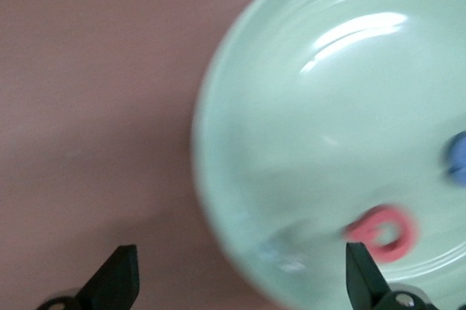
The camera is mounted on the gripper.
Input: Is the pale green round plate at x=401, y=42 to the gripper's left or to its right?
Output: right
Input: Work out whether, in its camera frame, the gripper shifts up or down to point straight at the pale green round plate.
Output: up
